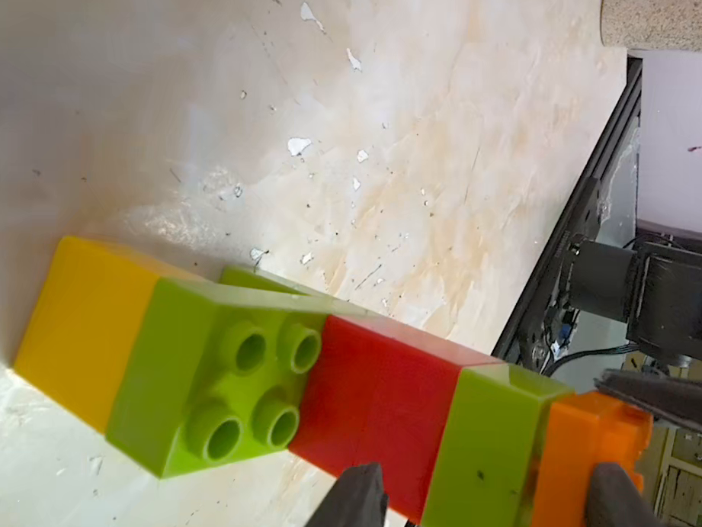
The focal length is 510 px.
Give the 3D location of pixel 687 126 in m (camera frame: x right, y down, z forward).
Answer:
(0.457, -0.173, 0.596)

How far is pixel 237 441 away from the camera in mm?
119

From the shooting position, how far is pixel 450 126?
0.266m

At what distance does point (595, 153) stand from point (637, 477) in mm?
482

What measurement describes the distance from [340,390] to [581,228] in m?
0.415

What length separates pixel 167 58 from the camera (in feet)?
0.491

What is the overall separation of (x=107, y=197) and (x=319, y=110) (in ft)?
0.254

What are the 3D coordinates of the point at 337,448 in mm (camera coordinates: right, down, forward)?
(-1, 40, 128)

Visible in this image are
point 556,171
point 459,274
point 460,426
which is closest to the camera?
point 460,426

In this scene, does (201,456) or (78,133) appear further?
(78,133)

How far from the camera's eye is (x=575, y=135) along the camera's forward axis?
43.4cm

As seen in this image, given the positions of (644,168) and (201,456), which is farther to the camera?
(644,168)

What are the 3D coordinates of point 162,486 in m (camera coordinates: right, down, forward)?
(-0.054, 0.063, 0.185)

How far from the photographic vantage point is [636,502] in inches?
3.01

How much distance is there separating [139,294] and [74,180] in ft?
0.123

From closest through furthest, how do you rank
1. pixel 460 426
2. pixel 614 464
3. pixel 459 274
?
pixel 614 464
pixel 460 426
pixel 459 274

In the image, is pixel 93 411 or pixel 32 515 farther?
pixel 32 515

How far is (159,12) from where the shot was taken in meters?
0.145

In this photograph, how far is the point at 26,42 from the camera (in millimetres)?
128

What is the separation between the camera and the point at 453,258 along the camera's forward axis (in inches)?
11.80

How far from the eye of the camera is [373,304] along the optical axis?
0.815ft

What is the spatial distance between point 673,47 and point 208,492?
0.471 metres

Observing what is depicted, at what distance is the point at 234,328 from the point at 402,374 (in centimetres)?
3.7
